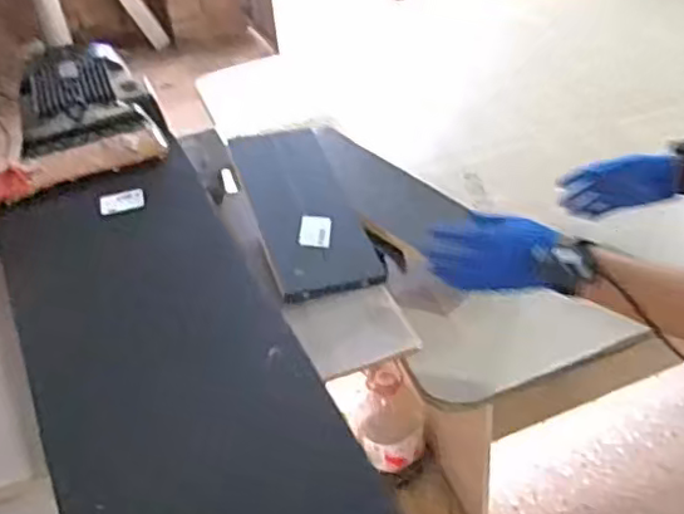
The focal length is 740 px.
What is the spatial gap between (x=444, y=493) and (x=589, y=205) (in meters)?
1.025

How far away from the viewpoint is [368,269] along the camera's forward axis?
1052mm

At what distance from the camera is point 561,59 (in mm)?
2017

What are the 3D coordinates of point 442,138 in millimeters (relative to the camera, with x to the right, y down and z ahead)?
(229, -269, 1684)

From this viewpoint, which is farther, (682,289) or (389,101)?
(389,101)

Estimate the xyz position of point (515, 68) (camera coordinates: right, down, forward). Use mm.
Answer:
(493, -537, 2091)

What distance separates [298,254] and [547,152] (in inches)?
27.31

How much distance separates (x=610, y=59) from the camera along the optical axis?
6.231ft

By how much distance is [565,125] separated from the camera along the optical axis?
1629 millimetres

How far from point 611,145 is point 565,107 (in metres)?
0.285

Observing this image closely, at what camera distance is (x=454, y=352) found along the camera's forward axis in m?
1.077

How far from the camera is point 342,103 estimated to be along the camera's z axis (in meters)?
1.874

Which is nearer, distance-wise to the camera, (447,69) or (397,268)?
(397,268)

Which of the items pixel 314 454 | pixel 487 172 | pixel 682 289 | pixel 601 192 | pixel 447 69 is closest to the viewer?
pixel 314 454

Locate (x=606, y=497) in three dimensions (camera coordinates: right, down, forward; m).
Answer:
(0.727, 0.658, 2.003)

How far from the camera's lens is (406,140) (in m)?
1.666

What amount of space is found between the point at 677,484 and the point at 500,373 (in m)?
1.230

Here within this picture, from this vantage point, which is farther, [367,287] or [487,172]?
[487,172]

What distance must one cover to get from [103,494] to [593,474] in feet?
5.479

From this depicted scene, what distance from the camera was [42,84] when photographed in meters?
1.664

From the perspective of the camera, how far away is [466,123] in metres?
1.776

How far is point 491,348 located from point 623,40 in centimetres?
130.8

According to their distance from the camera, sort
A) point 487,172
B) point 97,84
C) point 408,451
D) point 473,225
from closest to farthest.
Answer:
1. point 473,225
2. point 487,172
3. point 97,84
4. point 408,451
